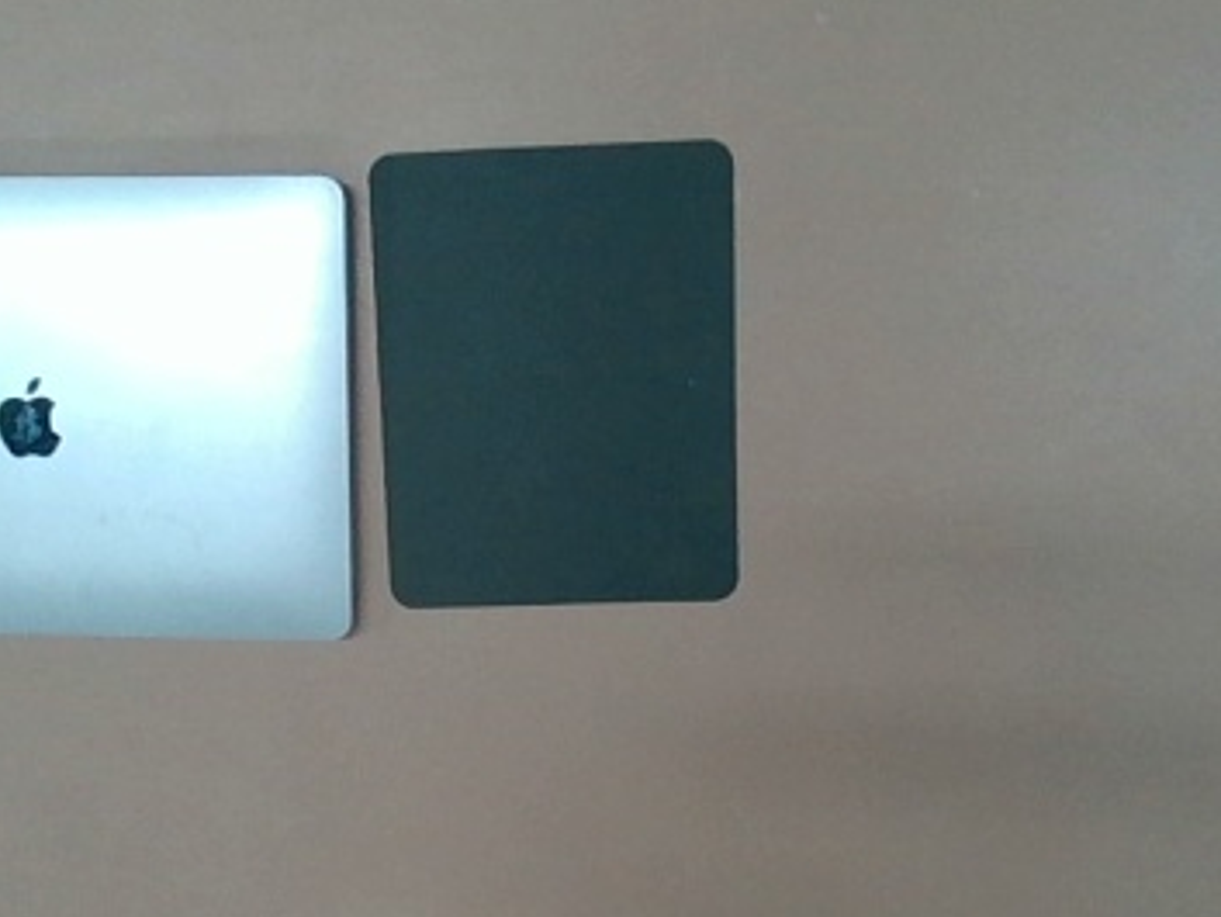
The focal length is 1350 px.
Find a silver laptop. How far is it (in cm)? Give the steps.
Pixel: (46, 403)
Opposite edges: (22, 181), (22, 631)
Size in the image = 631 - 181 = 450 px
Actual size: about 20.9 cm
Distance from the camera = focal length * actual size / size in the image = 1350 * 20.9 / 450 = 62.7 cm
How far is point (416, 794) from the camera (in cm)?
65.7
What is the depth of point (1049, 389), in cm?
61.1
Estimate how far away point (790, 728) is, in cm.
64.4
